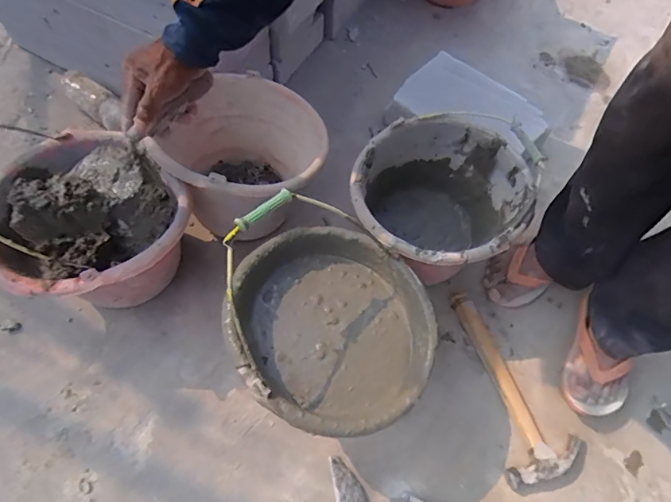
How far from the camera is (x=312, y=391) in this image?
614 mm

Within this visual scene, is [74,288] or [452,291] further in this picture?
[452,291]

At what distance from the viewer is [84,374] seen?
75.2 cm

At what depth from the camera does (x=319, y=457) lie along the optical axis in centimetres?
71.1

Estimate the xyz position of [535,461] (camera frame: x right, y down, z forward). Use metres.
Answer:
(0.306, 0.322, 0.701)

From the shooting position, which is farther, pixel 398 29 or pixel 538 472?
pixel 398 29

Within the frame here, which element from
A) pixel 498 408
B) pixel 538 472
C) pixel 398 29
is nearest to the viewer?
pixel 538 472

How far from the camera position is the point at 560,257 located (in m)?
0.821

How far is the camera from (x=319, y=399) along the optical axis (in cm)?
61.0

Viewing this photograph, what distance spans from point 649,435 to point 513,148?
52.1 cm

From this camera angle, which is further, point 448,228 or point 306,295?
point 448,228

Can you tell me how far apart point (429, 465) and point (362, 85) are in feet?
2.781

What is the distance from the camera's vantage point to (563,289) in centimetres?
84.6

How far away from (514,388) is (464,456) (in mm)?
137

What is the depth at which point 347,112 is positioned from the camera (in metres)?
1.055

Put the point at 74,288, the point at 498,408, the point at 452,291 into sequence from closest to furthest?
the point at 74,288 → the point at 498,408 → the point at 452,291

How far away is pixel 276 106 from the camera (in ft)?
2.790

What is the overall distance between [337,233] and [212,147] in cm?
37.6

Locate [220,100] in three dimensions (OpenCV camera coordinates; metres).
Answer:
(-0.211, -0.277, 0.843)

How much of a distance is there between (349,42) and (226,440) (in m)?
0.979

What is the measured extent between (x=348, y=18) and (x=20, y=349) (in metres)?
1.057

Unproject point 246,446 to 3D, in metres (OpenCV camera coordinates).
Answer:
(-0.139, 0.304, 0.713)

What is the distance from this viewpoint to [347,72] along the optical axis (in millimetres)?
1128
